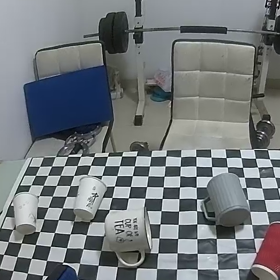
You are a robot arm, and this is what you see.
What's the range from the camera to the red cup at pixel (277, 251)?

It's about 19.0 in away.

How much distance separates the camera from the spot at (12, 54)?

The depth is 50.3 in.

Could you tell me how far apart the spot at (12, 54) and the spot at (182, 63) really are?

I get 32.9 in.

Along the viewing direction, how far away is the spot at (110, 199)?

Roughly 28.8 in from the viewpoint.

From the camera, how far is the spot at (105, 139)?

Estimated at 57.1 in.

